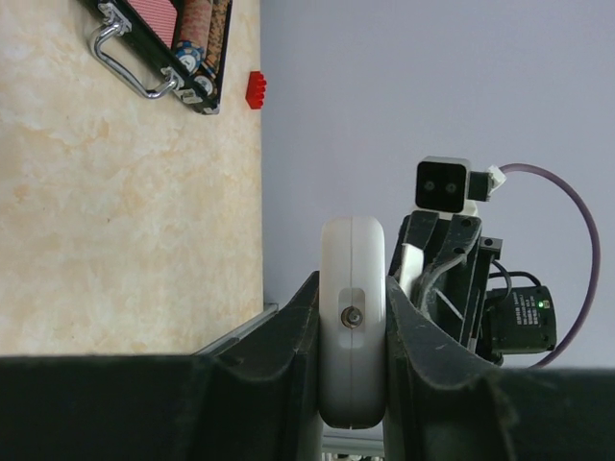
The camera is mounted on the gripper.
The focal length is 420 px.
Which of these is closer to the viewer: point 466,307 or point 541,57?

Point 466,307

Which of these is closer to the viewer: point 432,417 or point 402,57?

Point 432,417

Which of these is closer to the viewer: point 347,108 or point 380,229?

Point 380,229

Could you tell me how far apart point 261,139 and point 432,417 really are?

87.8cm

Let me know the depth of point 261,139.

89.9cm

Q: distance between point 541,57 and point 347,108?

39.2cm

